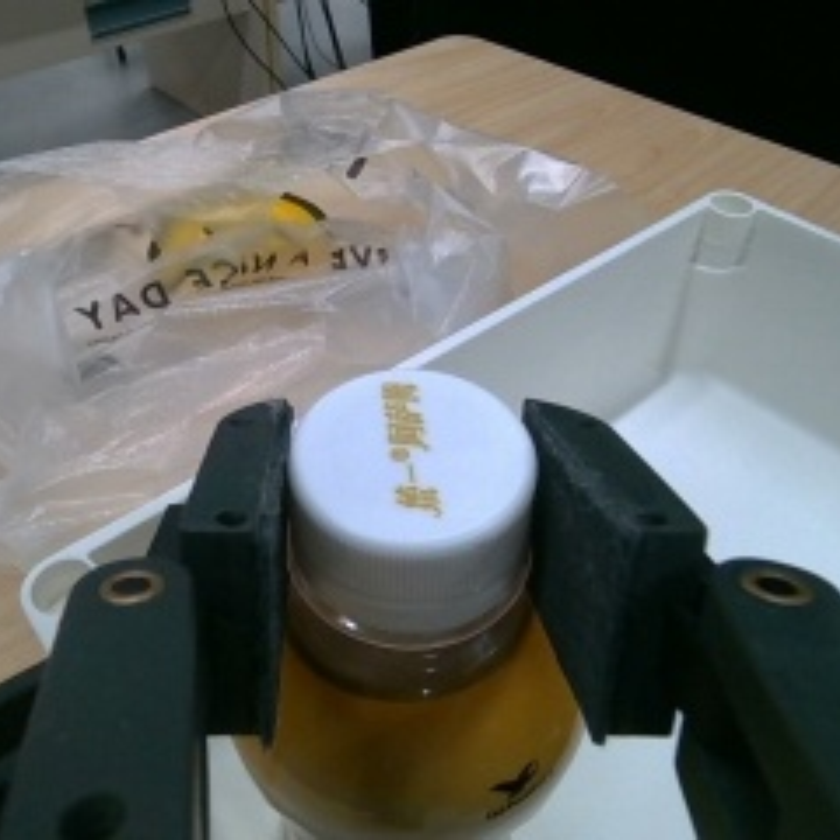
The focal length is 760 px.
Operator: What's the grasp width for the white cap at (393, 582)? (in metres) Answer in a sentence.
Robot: In reality, the white cap at (393, 582) is 0.025 m wide.
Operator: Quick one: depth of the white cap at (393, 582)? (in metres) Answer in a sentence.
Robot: Seen from the camera, the white cap at (393, 582) lies at a depth of 0.077 m.
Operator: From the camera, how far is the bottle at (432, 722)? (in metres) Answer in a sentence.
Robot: The camera sees the bottle at (432, 722) at a depth of 0.083 m.
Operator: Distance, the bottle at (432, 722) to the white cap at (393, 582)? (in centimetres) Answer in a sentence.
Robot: Taking depth into account, the bottle at (432, 722) and the white cap at (393, 582) are 1.8 cm apart.
